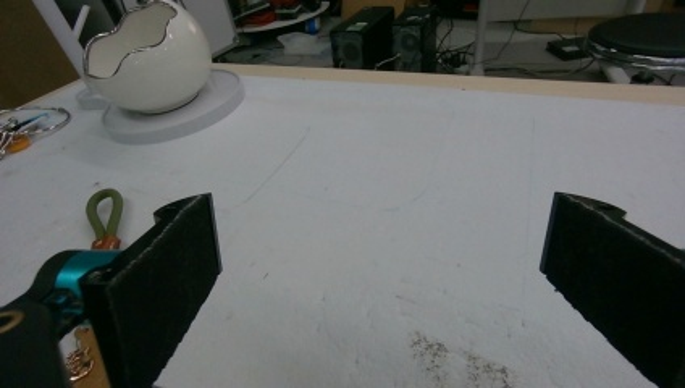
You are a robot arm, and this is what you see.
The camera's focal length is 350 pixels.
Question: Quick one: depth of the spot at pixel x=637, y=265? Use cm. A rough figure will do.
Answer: 7 cm

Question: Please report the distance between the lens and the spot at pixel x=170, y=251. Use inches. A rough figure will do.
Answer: 3 in

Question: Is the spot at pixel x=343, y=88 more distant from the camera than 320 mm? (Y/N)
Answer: Y

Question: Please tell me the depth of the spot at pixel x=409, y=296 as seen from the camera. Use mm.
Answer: 201 mm

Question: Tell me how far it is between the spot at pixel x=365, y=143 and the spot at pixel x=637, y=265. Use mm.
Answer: 266 mm

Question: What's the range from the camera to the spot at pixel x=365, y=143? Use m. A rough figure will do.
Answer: 0.32 m

